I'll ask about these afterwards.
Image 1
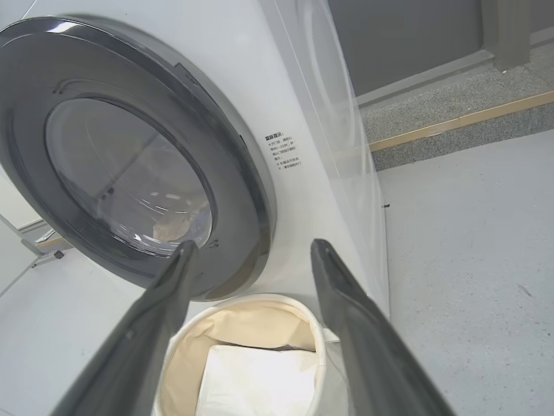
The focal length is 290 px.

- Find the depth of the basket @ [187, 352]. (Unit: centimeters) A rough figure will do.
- 54 cm.
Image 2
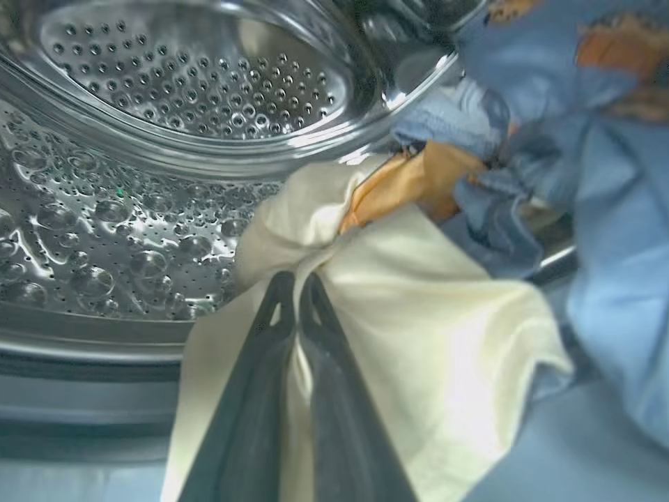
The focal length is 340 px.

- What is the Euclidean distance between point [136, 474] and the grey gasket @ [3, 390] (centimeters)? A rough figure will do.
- 6 cm.
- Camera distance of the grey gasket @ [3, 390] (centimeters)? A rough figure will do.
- 11 cm.
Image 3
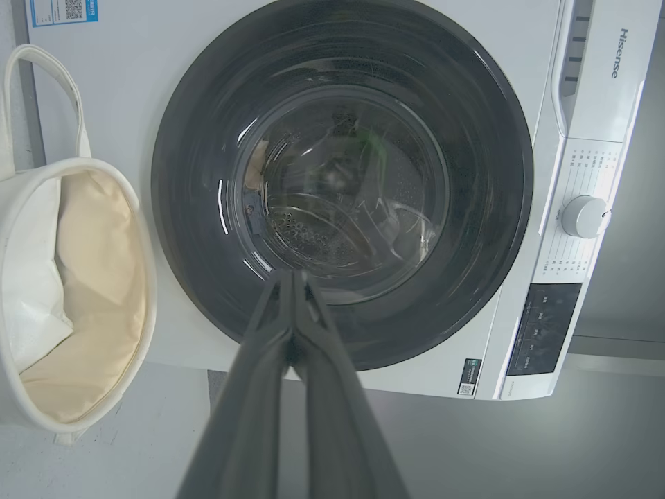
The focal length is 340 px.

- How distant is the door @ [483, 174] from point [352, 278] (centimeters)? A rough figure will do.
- 21 cm.
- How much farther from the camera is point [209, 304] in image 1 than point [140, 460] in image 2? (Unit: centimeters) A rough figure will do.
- 52 cm.
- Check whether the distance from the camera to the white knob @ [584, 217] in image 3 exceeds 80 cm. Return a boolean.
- False
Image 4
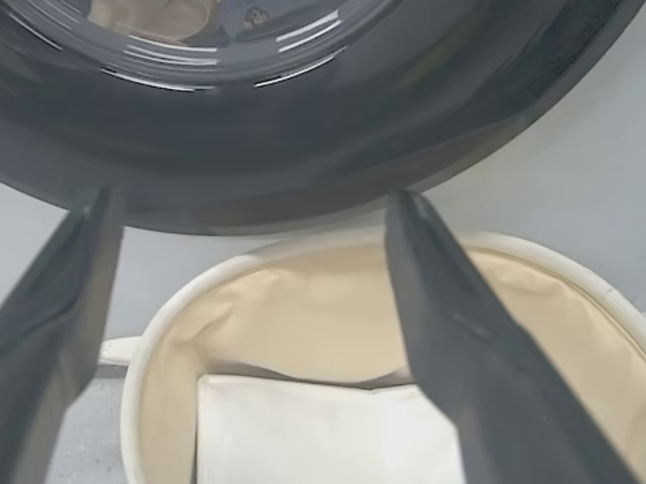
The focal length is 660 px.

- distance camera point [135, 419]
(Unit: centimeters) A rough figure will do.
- 38 cm.
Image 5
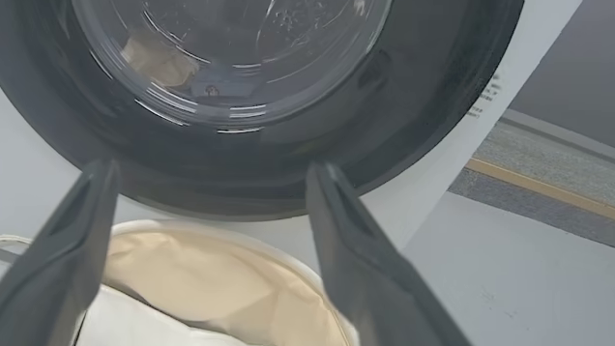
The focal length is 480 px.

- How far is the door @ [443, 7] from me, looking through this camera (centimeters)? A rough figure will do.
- 40 cm.
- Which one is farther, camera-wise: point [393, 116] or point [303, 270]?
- Point [303, 270].
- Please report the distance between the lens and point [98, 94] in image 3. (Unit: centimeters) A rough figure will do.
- 41 cm.
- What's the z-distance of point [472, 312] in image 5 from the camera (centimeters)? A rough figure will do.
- 100 cm.
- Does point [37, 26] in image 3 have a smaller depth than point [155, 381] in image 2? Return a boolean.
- False
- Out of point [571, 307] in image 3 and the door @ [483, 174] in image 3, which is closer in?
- The door @ [483, 174] in image 3.
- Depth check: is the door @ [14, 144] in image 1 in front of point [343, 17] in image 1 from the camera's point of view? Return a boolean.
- True
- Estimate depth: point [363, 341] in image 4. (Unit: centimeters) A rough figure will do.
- 52 cm.
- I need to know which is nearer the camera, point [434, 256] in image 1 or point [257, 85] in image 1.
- Point [257, 85] in image 1.
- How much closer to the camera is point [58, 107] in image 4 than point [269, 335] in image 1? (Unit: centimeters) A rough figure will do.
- 18 cm.
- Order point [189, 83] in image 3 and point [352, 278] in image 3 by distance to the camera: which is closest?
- Point [189, 83] in image 3.
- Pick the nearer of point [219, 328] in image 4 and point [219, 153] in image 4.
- Point [219, 153] in image 4.
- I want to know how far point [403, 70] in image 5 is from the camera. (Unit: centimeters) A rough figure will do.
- 44 cm.
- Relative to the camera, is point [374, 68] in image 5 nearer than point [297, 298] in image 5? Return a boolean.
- True
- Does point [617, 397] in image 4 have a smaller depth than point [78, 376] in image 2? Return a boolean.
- False
